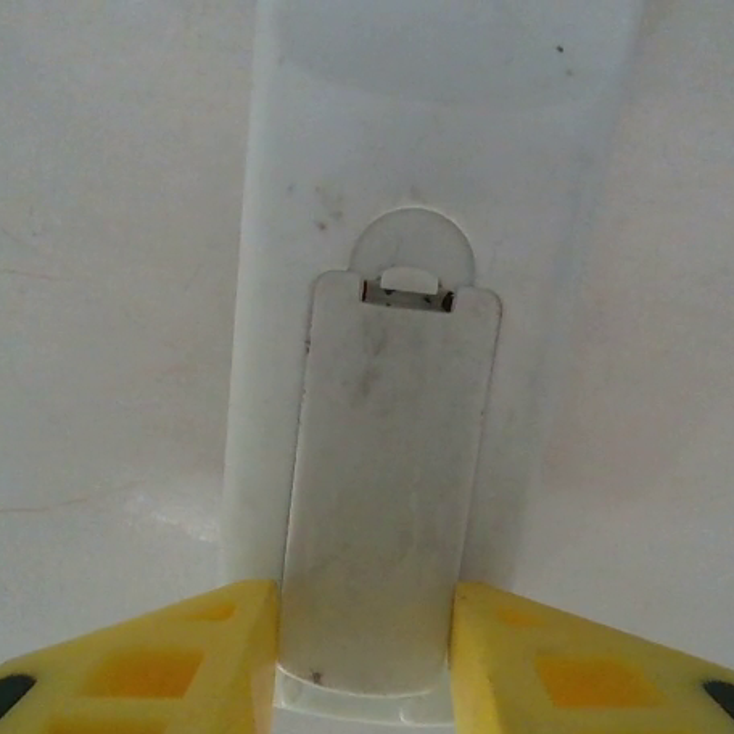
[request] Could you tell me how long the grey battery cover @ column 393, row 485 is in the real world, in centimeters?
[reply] 6.0 centimeters
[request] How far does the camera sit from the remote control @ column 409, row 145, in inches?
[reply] 3.1 inches
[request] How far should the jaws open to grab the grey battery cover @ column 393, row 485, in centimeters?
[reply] 2.5 centimeters
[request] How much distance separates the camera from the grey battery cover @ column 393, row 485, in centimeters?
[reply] 8.8 centimeters
